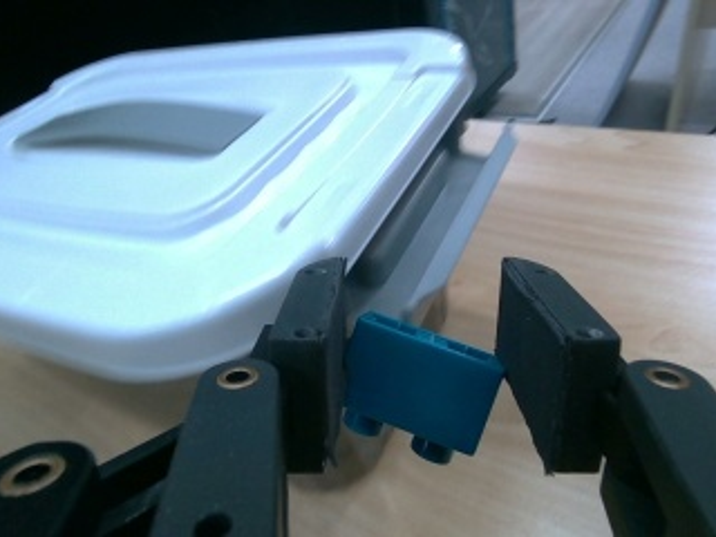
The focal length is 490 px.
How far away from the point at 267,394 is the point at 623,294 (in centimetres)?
22.6

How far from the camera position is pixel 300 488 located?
0.205 metres

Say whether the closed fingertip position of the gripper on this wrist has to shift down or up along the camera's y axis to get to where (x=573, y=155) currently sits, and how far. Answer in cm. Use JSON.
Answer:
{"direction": "up", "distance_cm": 8.7}

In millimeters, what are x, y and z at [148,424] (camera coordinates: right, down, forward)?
(-106, 79, 253)

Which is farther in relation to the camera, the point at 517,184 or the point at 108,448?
the point at 517,184

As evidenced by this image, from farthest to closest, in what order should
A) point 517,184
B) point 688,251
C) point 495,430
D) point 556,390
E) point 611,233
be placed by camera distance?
point 517,184, point 611,233, point 688,251, point 495,430, point 556,390

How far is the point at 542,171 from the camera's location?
33.3 cm

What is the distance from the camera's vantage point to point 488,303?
25.6 cm

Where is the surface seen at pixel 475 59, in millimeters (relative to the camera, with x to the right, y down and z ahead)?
(393, -697, 1594)

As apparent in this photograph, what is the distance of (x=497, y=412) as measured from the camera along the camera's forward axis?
207mm

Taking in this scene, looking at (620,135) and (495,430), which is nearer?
(495,430)

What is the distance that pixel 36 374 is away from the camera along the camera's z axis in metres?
0.305

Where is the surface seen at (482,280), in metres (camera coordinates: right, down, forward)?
(0.070, 0.007, 0.269)

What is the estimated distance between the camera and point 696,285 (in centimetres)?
22.9

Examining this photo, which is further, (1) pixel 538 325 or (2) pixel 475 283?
(2) pixel 475 283

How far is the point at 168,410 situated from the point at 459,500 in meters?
0.155

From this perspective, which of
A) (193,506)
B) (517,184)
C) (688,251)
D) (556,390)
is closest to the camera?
(193,506)

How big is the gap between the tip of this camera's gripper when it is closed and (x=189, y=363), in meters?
0.067

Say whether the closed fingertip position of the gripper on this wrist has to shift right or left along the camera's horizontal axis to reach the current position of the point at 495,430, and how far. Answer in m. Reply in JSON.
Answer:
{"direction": "right", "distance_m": 0.043}

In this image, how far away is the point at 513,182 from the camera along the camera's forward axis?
33.1cm

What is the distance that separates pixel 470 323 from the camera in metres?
0.248

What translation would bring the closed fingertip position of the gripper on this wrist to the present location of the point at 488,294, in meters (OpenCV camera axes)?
(0.056, 0.007, 0.148)

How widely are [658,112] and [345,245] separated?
5.578 feet

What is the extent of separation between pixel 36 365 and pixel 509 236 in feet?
0.995

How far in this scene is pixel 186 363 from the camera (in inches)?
5.26

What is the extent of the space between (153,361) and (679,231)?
0.268m
